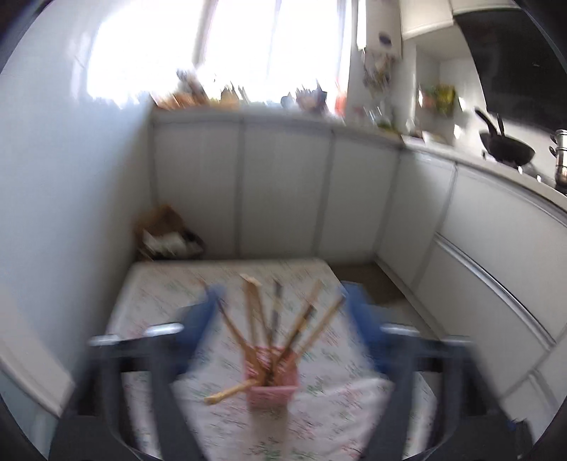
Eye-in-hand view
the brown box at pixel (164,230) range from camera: 0.749m
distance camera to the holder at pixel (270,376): 0.272m
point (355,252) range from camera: 1.224m
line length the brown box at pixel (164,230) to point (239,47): 1.378m
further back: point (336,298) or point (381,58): Point (381,58)
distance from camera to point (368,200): 1.077m
